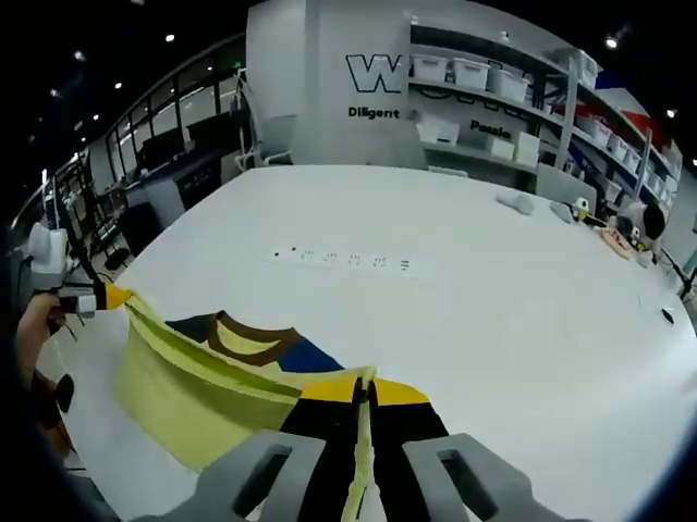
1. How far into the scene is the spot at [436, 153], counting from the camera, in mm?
Depth: 2050 mm.
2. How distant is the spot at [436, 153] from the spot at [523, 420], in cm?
240.7 cm or so.
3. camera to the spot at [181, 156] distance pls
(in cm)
Its depth is about 196.0 cm.
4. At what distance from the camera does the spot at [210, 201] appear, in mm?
Roughly 640 mm.
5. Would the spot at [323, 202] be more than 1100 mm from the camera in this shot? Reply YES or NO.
NO
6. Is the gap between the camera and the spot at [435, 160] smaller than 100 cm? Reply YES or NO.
NO
